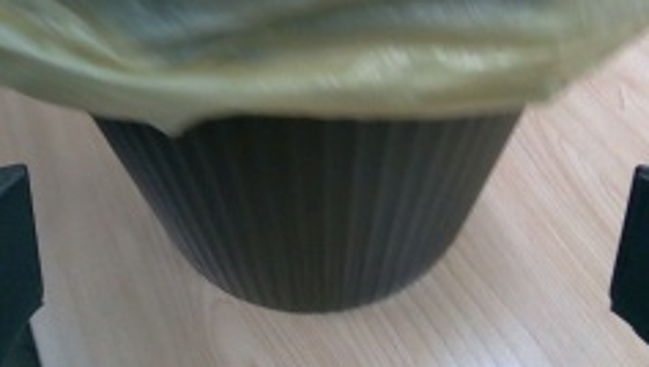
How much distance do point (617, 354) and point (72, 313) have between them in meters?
0.287

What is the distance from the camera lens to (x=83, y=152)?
0.381m

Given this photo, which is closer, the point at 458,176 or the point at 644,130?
the point at 458,176

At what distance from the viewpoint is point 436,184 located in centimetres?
21.1

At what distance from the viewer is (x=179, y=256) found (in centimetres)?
34.3

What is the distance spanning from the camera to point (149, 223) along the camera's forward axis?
0.353 metres

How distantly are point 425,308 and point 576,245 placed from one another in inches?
3.70

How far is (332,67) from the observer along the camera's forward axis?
119 mm

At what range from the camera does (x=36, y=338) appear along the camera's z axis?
12.47 inches

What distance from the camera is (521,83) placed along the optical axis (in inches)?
5.06

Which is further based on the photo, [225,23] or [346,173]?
[346,173]

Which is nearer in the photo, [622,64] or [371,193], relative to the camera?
[371,193]

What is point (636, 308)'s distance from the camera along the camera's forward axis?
0.088 m

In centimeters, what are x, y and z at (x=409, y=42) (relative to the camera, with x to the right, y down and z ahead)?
(1.7, -2.8, 11.9)

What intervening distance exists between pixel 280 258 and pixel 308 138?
3.78 inches

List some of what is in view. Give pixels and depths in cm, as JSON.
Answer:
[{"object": "bin", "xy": [316, 214], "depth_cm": 21.1}]

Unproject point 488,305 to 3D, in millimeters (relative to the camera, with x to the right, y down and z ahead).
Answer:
(86, 64, 330)

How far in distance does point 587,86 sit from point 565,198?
0.091 m
